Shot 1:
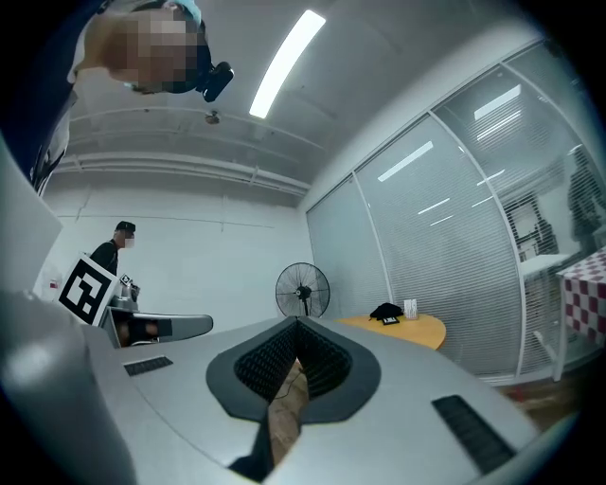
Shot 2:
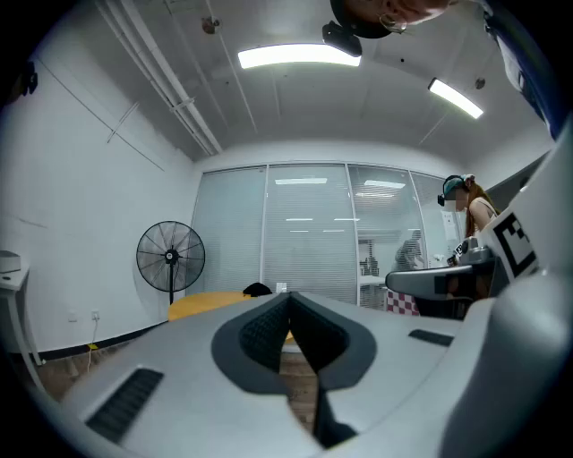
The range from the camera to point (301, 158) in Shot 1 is 245 centimeters.
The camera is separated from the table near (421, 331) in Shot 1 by 56 centimeters.
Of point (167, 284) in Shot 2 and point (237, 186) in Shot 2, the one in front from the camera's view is point (167, 284) in Shot 2.
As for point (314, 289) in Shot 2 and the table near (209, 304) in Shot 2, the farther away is point (314, 289) in Shot 2.
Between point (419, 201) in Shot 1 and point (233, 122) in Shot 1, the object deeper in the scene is point (233, 122) in Shot 1.
